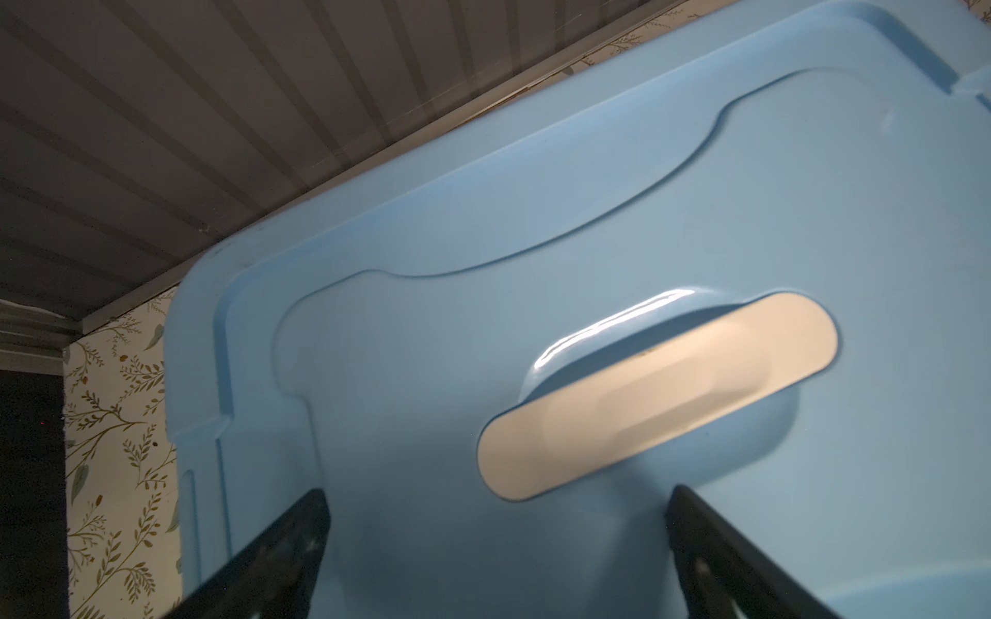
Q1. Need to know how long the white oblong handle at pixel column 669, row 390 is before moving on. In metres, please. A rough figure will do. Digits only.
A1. 0.12

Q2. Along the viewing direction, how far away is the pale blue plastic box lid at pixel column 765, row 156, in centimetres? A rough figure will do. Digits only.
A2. 12

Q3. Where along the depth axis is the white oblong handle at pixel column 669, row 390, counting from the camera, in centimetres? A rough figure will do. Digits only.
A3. 11

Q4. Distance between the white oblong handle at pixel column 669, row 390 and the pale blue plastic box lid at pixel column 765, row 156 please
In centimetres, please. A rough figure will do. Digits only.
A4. 9

